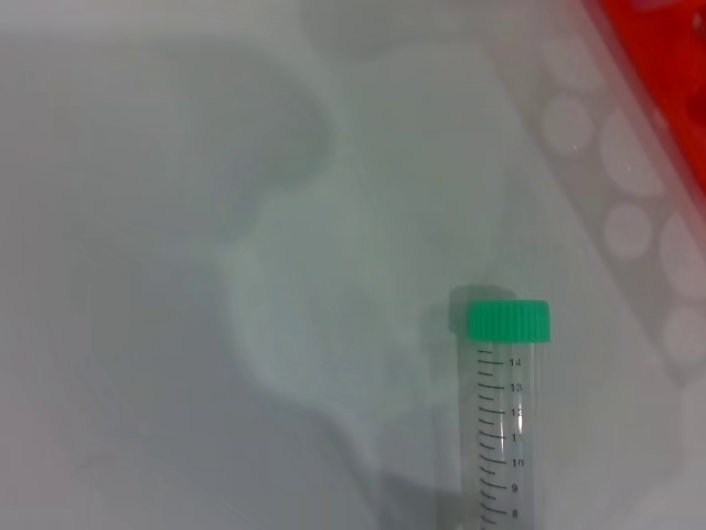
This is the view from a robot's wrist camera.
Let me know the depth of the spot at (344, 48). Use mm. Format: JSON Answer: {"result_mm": 164}
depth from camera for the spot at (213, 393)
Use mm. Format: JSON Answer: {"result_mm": 152}
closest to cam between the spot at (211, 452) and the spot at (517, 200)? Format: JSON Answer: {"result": "spot at (211, 452)"}
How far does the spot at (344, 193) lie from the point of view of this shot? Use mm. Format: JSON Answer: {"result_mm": 163}
